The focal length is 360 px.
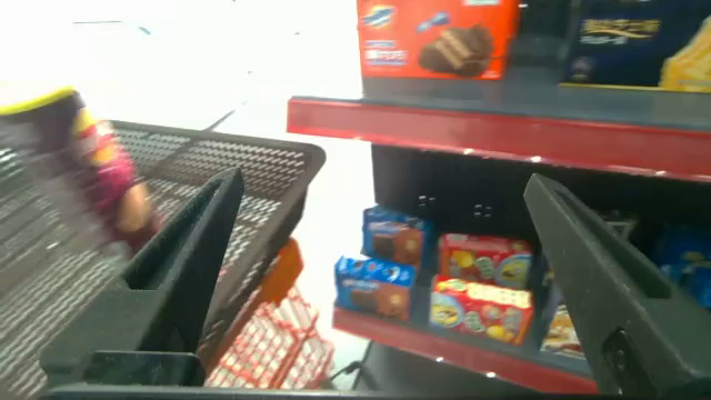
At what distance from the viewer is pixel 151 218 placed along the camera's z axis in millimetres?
375

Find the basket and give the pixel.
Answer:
[261, 189]

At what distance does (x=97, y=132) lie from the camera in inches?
12.07

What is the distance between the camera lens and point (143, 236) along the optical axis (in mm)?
358

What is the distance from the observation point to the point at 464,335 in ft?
1.683

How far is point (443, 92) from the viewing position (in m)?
0.316
